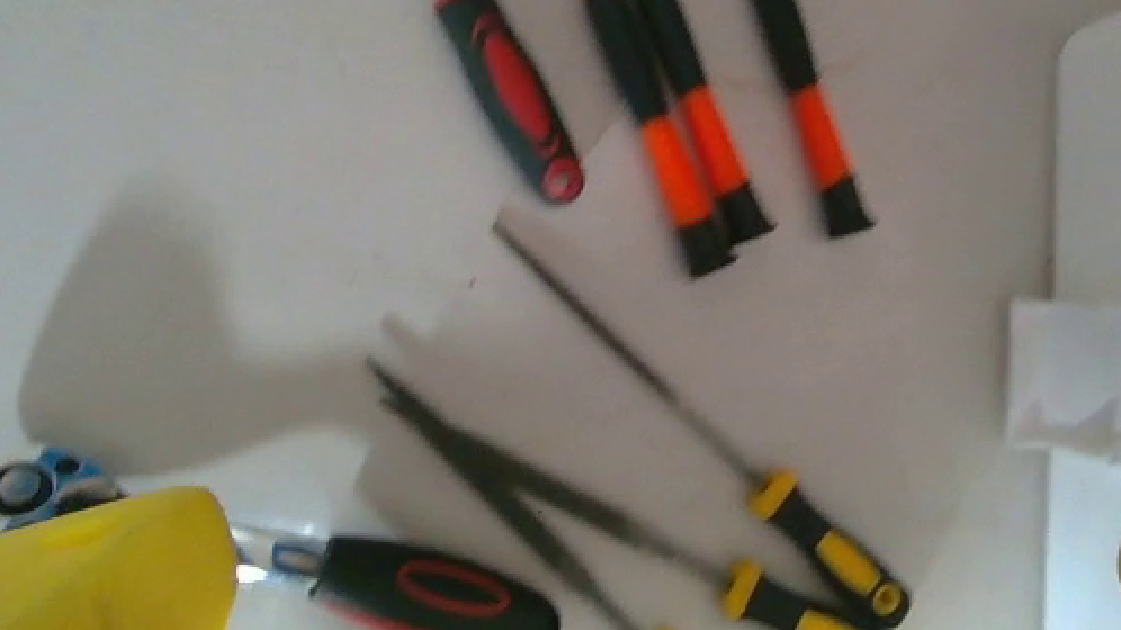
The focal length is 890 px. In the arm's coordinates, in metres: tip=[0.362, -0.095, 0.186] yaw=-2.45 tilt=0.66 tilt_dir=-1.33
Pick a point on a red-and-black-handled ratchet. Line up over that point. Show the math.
Red-and-black-handled ratchet: at (469, 3)
Where the gripper would land: (487, 405)
Error right in the image: about -0.008 m
Error up in the image: about 0.111 m
Image right, in the arm's axes = (cos(yaw), sin(yaw)) = (cos(-2.45), sin(-2.45)) = (-0.770, -0.638)
Image up, in the arm's axes = (-sin(yaw), cos(yaw)) = (0.638, -0.770)
Move = error right * image right + error up * image up = -0.008 * (-0.770, -0.638) + 0.111 * (0.638, -0.770) = (0.077, -0.080) m
Target = tip + move = (0.362, -0.095) + (0.077, -0.080) = (0.439, -0.175) m
Distance to move = sqrt(0.077^2 + (-0.080)^2) = 0.111 m
Lined up to begin with (within 0.02 m)? 0.111 >= 0.02, so no
